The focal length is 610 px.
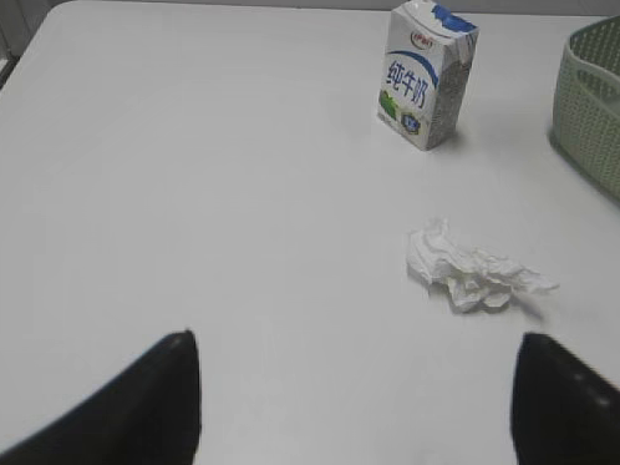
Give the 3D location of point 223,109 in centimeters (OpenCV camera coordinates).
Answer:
(-7.6, -10.9, 54.1)

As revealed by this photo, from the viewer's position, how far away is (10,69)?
1681 millimetres

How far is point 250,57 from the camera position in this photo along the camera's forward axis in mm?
597

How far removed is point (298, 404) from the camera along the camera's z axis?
1.164 feet

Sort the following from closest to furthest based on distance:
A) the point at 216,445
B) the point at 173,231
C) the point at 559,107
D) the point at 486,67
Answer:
1. the point at 216,445
2. the point at 173,231
3. the point at 559,107
4. the point at 486,67

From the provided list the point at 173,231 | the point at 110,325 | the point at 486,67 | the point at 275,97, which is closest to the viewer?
the point at 110,325

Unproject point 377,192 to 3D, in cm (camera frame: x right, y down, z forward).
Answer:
(5.3, -3.1, 47.3)

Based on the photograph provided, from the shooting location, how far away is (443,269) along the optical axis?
38.9 cm

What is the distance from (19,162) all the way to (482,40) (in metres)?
0.454

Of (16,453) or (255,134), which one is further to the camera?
(255,134)

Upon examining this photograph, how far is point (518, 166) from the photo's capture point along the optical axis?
496 mm

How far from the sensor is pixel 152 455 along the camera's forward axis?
9.9 centimetres

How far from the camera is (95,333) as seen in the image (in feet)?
1.267

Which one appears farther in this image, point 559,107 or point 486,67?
point 486,67

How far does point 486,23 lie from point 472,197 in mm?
282

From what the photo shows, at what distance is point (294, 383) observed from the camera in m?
0.363

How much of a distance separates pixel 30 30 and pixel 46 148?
1.305m

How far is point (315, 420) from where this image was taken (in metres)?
0.348

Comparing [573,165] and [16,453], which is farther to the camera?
[573,165]

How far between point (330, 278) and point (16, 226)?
8.85 inches

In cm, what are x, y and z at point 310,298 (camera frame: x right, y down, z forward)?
(0.1, 4.3, 40.4)

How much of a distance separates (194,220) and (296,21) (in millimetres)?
296

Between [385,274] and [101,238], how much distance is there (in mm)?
199
